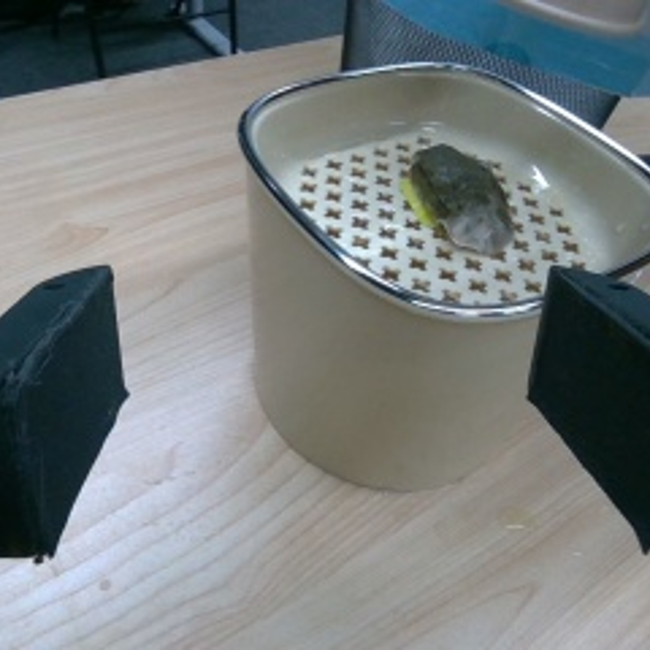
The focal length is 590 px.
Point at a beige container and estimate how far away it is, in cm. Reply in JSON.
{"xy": [394, 318], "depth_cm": 17.5}
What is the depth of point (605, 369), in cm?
7.8
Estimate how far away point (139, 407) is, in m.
0.283
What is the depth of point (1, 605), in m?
0.219
